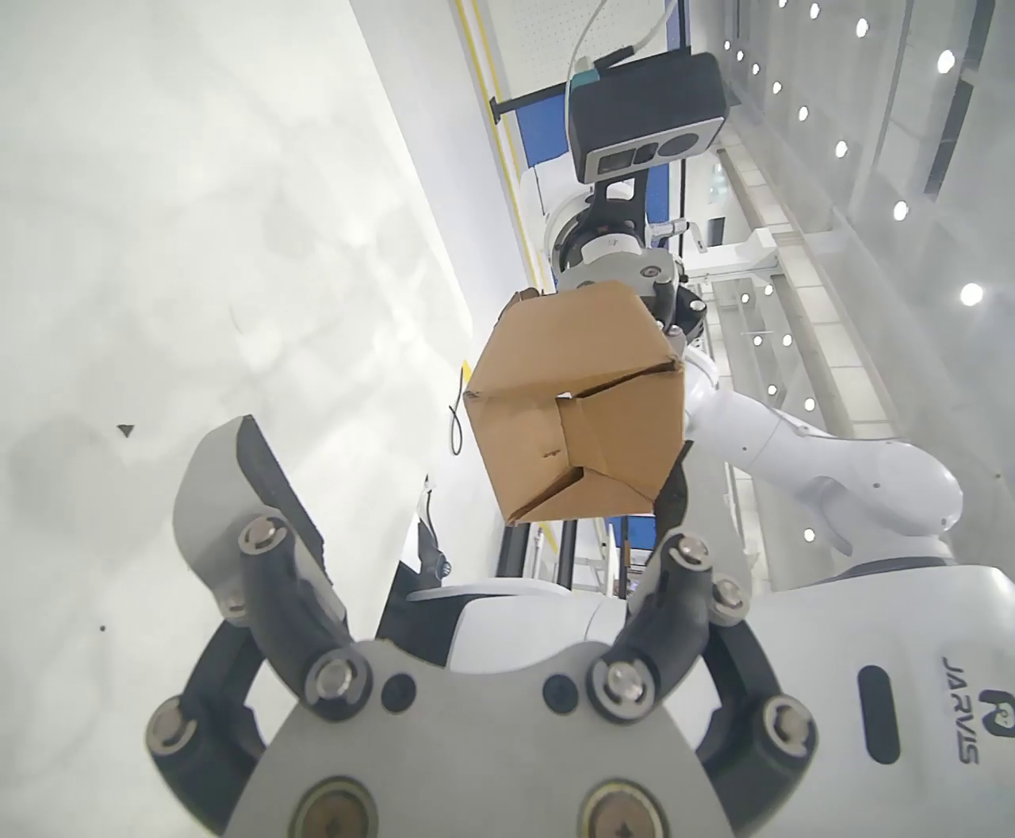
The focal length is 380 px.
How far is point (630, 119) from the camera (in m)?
0.16
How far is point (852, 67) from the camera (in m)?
3.58
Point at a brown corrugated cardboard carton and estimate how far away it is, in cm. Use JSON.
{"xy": [576, 385], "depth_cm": 14.5}
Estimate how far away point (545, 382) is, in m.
0.15
